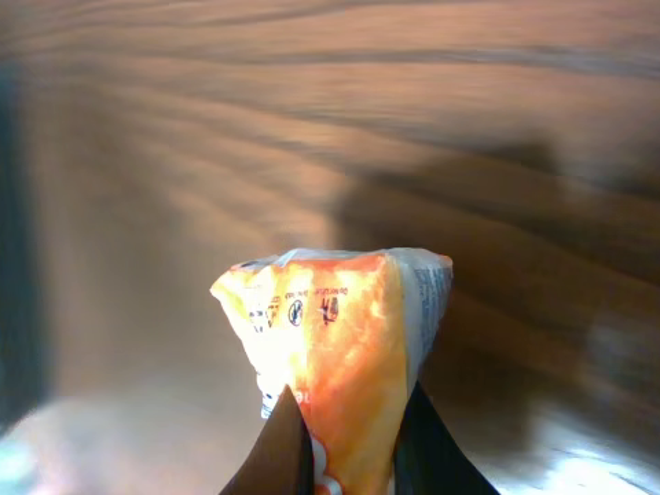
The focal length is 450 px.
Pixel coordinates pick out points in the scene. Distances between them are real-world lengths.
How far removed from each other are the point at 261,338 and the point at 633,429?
6.9 cm

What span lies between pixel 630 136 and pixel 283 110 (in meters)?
0.088

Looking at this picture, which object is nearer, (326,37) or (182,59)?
(326,37)

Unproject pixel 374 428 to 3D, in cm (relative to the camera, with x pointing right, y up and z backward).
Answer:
(0.7, -2.7, -6.6)

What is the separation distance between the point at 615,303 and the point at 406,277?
38 mm

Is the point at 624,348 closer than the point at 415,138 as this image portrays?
Yes

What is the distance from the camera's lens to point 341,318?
0.074 m

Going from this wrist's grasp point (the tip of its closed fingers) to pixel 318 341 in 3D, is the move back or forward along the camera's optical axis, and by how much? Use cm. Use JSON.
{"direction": "back", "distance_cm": 2.0}

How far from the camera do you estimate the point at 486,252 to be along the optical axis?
9.3cm

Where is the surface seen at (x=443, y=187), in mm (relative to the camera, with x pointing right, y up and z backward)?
(25, 13, -97)

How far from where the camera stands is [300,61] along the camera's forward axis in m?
0.121

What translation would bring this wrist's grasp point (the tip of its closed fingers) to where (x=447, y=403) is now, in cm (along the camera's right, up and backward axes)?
(2.6, -0.3, -1.1)

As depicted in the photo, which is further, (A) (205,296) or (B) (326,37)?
(A) (205,296)

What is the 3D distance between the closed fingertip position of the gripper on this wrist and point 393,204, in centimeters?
4.8

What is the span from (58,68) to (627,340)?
0.306 m

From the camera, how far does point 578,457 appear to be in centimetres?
8.6

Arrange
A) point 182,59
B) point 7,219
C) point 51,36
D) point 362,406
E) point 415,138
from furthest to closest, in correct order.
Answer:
point 7,219 > point 51,36 > point 182,59 > point 415,138 > point 362,406

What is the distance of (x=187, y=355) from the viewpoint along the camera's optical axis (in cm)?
20.4

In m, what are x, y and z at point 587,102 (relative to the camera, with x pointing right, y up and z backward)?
(0.044, 0.025, -0.075)

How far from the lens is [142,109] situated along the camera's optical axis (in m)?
0.195

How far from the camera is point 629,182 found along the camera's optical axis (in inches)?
2.85

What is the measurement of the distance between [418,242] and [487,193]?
0.021 meters

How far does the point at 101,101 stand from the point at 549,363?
23.1cm

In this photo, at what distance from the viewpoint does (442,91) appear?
9.3 cm

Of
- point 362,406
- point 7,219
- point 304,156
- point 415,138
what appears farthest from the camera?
point 7,219

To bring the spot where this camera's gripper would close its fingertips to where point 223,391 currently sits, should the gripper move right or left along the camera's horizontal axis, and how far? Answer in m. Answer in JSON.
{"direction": "left", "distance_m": 0.046}

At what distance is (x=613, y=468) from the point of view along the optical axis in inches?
3.21
